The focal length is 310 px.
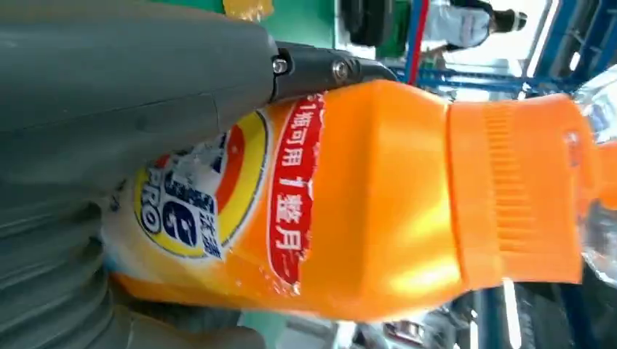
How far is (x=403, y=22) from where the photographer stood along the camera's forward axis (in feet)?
7.014

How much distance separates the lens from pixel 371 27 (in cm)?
84.5
